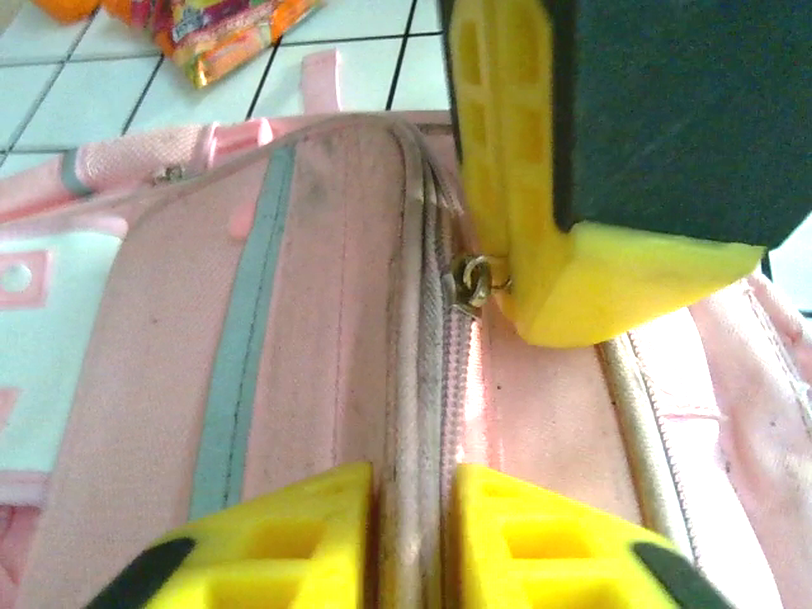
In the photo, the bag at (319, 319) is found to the left of the gripper.
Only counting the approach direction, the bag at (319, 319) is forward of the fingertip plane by 4.7 centimeters.
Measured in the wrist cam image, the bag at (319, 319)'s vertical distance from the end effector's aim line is 1.1 centimeters up.
